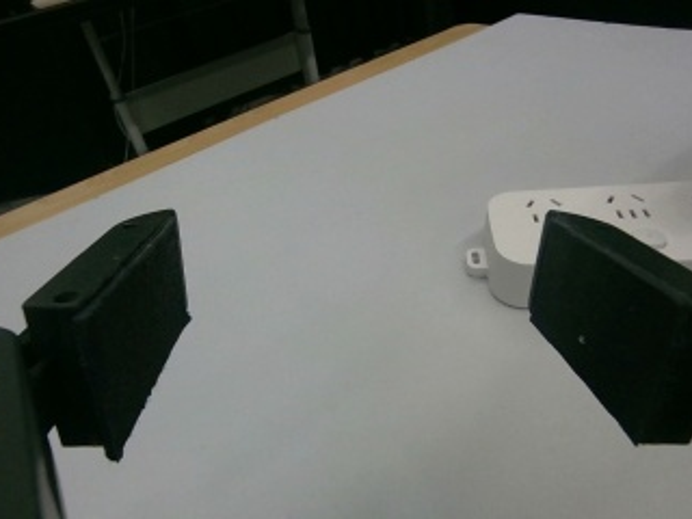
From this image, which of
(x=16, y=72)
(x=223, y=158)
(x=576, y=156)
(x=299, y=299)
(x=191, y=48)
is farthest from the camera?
(x=191, y=48)

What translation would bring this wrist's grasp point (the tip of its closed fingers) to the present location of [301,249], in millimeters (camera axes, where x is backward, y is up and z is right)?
(-223, 9, -37)

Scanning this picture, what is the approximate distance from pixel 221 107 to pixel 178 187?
157.4 cm

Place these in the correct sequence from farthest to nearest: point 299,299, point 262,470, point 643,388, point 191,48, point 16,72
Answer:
point 191,48, point 16,72, point 299,299, point 262,470, point 643,388

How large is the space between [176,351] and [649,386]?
0.815 feet

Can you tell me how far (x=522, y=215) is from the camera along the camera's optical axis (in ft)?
0.895

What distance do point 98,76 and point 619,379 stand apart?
2.048 metres

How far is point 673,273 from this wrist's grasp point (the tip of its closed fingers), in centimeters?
5.9

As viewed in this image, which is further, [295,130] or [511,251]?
[295,130]

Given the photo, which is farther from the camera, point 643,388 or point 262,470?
point 262,470

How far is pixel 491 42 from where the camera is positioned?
2.073ft

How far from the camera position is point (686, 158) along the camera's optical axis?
0.348 m

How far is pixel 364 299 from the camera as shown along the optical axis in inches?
11.27

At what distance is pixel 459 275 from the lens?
29.0cm

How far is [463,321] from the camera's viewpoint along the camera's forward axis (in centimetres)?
26.1

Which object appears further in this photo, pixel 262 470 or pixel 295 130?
pixel 295 130

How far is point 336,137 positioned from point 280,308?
0.239 meters

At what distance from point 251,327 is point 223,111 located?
5.893 feet

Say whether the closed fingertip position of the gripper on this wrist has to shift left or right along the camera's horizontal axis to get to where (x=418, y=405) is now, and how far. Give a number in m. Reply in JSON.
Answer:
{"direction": "right", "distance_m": 0.029}

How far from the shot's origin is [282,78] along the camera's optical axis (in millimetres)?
1805

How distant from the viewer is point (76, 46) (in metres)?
1.663

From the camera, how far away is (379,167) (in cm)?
41.0

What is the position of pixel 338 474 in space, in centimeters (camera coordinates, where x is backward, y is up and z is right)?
(-20.4, -9.4, -0.4)

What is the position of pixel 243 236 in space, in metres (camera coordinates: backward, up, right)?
(-0.359, 0.017, -0.079)

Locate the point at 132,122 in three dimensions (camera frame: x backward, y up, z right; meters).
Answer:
(-1.668, 0.498, -0.774)

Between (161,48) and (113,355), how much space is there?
2084mm

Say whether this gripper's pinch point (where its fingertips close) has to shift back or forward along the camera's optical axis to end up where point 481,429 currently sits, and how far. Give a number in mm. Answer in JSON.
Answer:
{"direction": "forward", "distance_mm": 99}
